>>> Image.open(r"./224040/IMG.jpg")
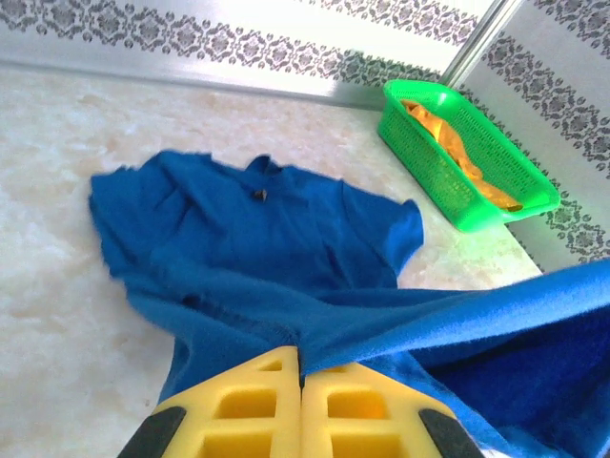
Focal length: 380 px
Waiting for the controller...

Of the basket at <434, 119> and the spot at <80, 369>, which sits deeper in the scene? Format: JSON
{"result": "basket at <434, 119>"}
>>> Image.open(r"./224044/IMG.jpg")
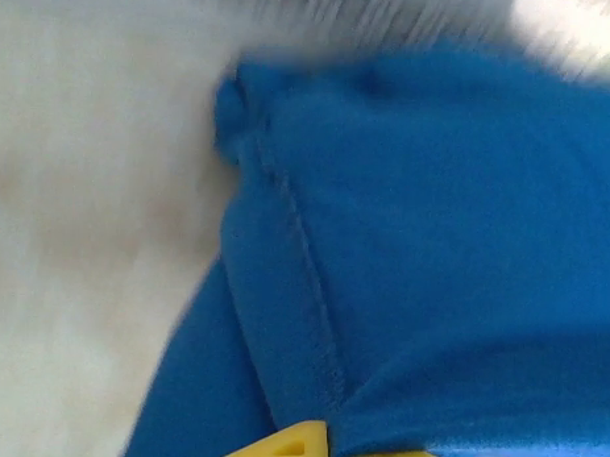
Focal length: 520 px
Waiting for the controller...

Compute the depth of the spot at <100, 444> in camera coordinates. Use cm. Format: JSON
{"result_cm": 30.0}
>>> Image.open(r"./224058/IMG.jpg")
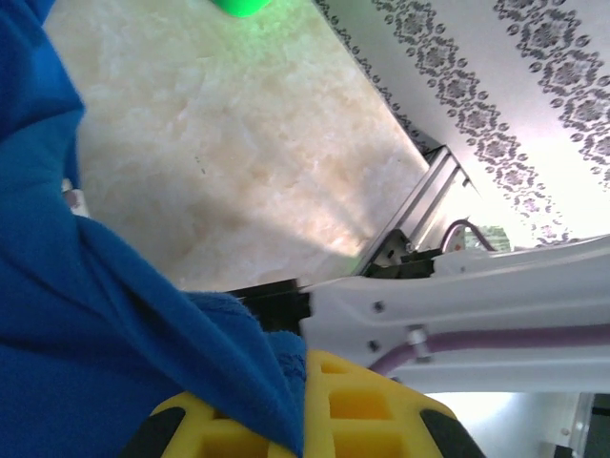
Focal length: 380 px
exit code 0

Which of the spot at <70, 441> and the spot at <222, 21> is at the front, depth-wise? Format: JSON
{"result": "spot at <70, 441>"}
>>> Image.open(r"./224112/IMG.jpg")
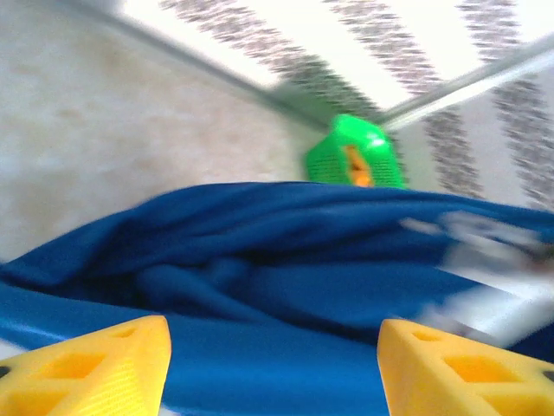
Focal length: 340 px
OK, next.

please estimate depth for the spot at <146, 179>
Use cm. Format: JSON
{"result_cm": 37.5}
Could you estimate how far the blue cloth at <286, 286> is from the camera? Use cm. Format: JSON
{"result_cm": 19.0}
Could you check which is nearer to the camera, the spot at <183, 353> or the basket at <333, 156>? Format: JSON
{"result": "spot at <183, 353>"}
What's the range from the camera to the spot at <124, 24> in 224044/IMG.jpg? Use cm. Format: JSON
{"result_cm": 49.1}
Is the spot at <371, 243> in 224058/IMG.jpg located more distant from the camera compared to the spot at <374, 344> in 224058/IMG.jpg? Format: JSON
{"result": true}
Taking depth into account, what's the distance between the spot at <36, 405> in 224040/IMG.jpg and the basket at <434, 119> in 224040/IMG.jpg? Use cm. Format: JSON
{"result_cm": 69.2}
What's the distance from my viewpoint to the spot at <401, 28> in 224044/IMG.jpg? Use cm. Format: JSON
{"result_cm": 57.6}
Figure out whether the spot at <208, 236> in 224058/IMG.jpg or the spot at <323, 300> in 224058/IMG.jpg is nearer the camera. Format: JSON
{"result": "spot at <323, 300> in 224058/IMG.jpg"}
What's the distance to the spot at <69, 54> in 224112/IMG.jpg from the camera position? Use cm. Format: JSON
{"result_cm": 34.5}
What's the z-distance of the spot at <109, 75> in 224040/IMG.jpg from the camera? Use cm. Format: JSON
{"result_cm": 61.7}
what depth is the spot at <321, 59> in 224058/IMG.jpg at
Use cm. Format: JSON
{"result_cm": 54.3}
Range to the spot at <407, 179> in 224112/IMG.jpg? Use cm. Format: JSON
{"result_cm": 77.3}
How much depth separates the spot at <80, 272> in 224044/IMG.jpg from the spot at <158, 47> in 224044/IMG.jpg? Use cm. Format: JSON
{"result_cm": 14.1}
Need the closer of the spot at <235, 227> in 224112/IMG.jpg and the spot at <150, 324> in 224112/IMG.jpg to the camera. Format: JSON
{"result": "spot at <150, 324> in 224112/IMG.jpg"}
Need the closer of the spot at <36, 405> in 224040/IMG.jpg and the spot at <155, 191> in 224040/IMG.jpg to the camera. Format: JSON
{"result": "spot at <36, 405> in 224040/IMG.jpg"}
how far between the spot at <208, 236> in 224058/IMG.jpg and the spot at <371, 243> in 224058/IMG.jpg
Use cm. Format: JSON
{"result_cm": 23.3}
